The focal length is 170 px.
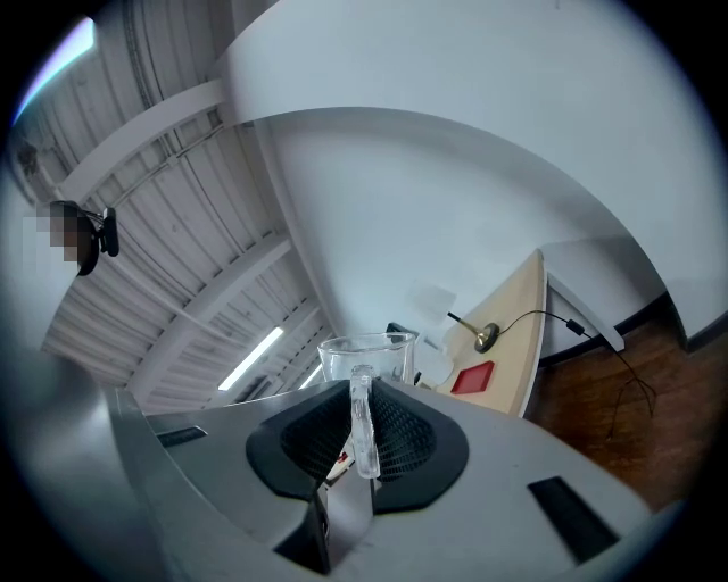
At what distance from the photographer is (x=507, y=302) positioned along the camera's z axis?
2.032ft

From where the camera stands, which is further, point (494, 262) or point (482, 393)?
point (494, 262)

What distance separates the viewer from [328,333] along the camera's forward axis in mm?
5179

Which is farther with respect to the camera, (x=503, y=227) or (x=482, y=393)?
(x=503, y=227)

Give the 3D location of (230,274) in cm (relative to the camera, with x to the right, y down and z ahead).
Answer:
(-159.6, -21.8, 176.8)

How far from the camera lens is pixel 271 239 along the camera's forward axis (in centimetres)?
205.4

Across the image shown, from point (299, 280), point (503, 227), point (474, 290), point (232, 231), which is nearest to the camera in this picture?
point (503, 227)

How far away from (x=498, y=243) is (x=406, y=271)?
70.3 cm

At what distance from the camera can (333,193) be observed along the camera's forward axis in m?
1.192

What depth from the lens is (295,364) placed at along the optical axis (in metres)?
4.681

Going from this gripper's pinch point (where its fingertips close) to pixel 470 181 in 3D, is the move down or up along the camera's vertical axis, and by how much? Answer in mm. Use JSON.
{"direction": "up", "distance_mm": 528}

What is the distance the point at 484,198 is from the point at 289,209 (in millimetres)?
1786

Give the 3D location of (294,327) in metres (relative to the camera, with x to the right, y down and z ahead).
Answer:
(-1.423, 0.727, 3.370)

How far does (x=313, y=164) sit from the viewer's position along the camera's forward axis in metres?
1.077

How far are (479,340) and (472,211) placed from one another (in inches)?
22.70

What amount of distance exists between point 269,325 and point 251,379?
115.7 cm

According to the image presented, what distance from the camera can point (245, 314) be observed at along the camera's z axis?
2472mm

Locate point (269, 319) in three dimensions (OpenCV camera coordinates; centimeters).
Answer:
(-180.2, 52.4, 304.2)

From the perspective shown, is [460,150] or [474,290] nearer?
[460,150]

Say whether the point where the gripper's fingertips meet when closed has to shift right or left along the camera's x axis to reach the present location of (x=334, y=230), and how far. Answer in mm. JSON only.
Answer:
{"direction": "left", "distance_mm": 257}

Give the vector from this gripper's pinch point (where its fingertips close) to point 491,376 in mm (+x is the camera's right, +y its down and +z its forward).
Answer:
(412, 213, 331)

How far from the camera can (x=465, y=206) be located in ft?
2.242

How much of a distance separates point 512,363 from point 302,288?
3.449 m

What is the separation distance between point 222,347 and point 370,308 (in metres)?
2.528

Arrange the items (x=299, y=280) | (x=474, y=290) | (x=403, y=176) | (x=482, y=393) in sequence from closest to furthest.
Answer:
1. (x=482, y=393)
2. (x=403, y=176)
3. (x=474, y=290)
4. (x=299, y=280)

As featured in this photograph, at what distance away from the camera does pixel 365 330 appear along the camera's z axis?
130.09 inches

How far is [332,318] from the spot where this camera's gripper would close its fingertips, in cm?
427.2
